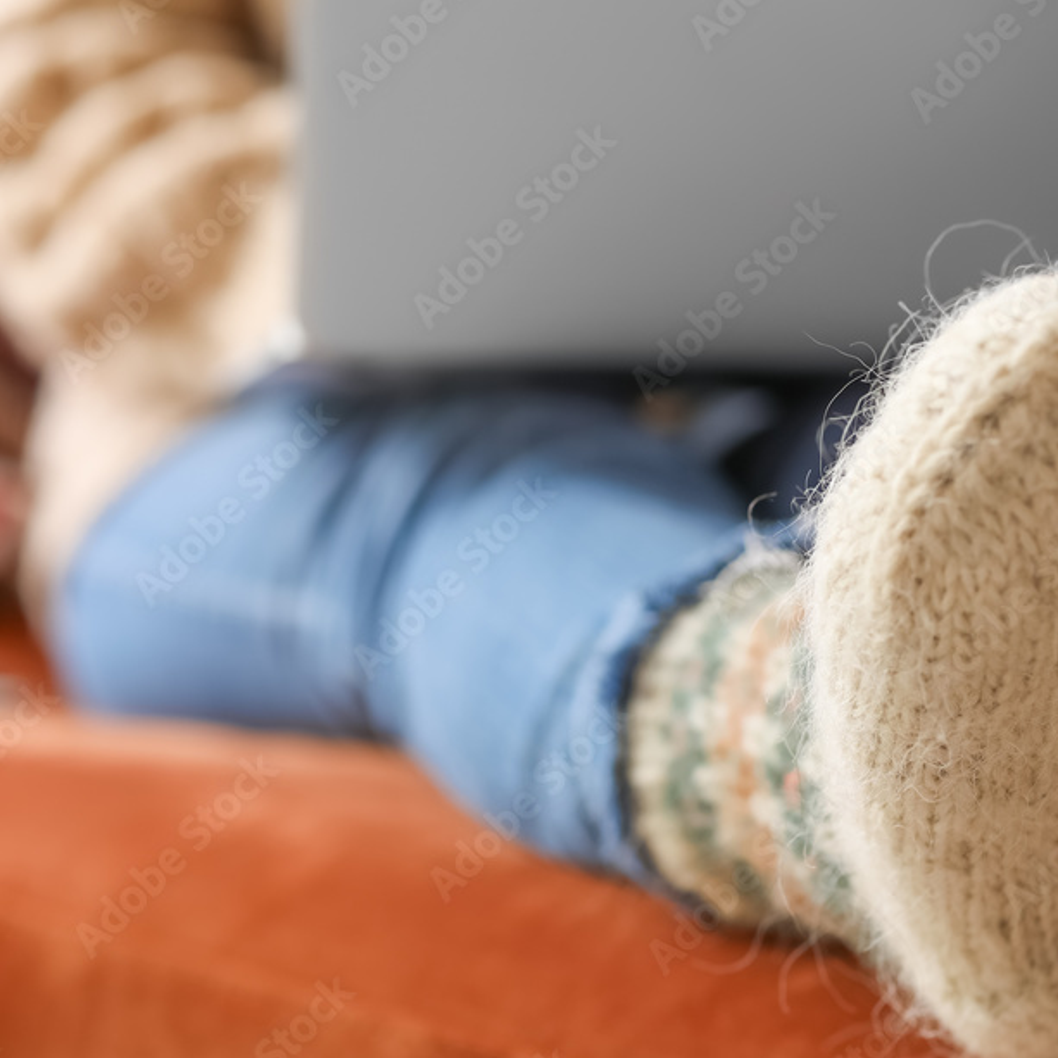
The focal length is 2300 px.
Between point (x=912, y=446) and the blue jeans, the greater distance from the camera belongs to the blue jeans.
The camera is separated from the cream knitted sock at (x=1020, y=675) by 31.5 inches.
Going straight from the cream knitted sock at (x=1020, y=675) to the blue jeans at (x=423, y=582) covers 15.1 inches.
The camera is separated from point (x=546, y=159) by 44.1 inches.
